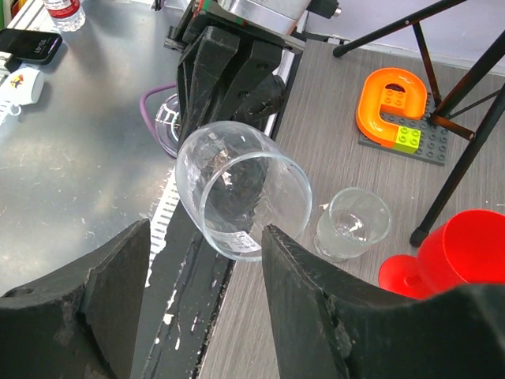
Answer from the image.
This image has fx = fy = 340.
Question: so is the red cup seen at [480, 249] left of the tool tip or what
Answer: no

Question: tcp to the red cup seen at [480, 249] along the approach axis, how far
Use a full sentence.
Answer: The approach-axis offset between the TCP and the red cup seen at [480, 249] is 9.7cm.

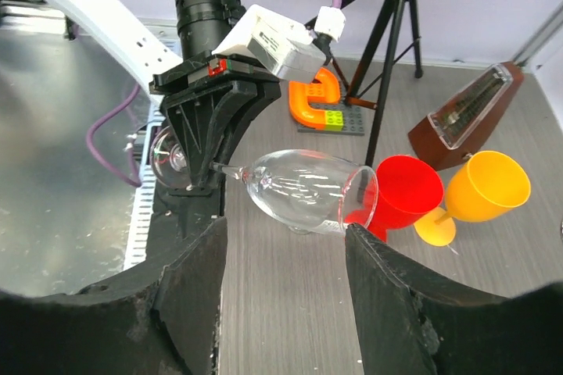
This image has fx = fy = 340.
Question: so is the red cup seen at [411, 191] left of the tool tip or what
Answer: no

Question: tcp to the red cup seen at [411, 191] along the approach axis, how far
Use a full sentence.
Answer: The approach-axis offset between the TCP and the red cup seen at [411, 191] is 20.8cm.

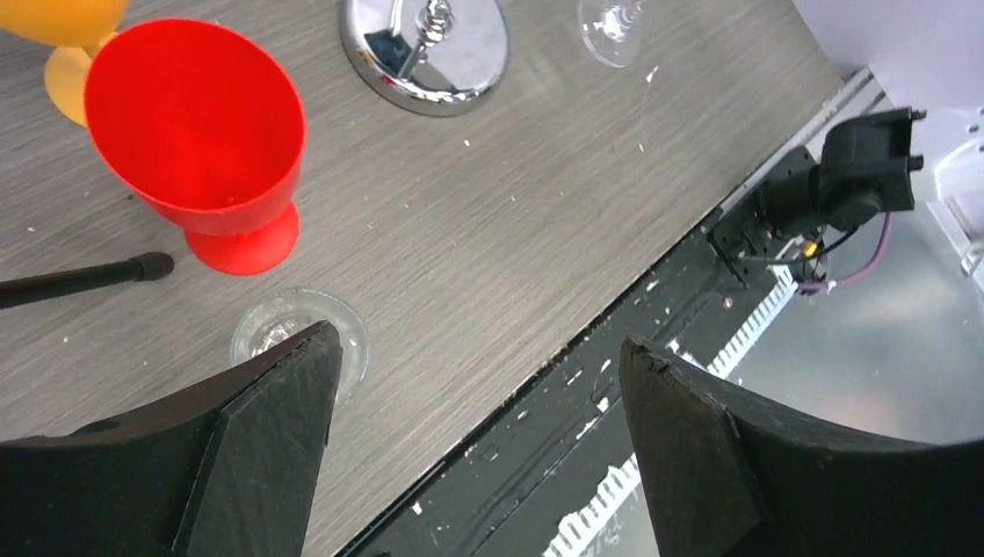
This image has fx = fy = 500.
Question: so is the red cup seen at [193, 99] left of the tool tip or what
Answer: yes

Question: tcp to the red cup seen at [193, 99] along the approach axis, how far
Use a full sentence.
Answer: The approach-axis offset between the TCP and the red cup seen at [193, 99] is 14.7cm.

